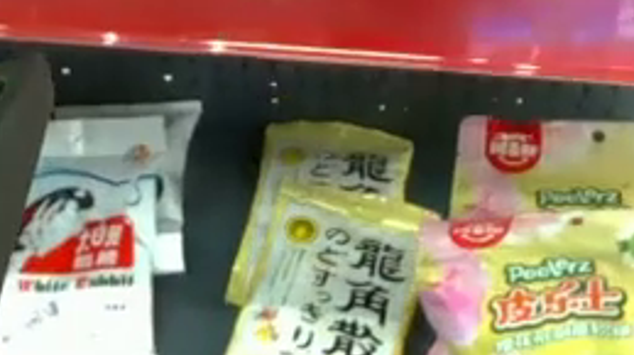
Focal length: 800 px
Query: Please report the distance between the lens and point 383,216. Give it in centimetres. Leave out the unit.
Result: 68.7
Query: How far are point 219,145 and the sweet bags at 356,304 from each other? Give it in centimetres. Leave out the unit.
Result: 22.4
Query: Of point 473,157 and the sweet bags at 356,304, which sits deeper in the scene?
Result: sweet bags at 356,304
